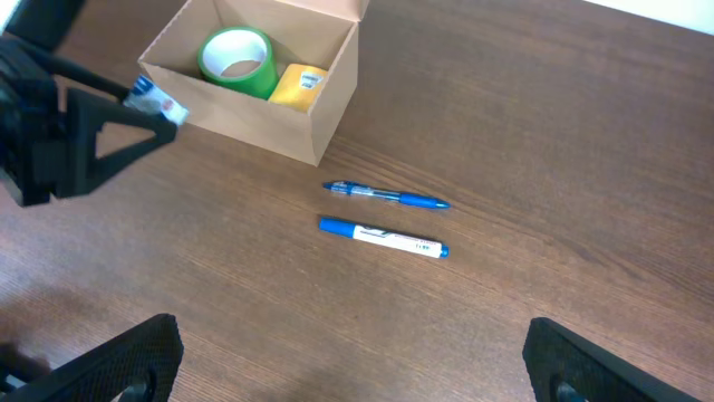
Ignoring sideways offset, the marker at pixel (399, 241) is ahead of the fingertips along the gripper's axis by 257 millimetres.
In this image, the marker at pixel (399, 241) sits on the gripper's right.
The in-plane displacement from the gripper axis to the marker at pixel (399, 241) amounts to 47 millimetres to the right and 127 millimetres down.
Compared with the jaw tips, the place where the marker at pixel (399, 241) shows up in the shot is higher.
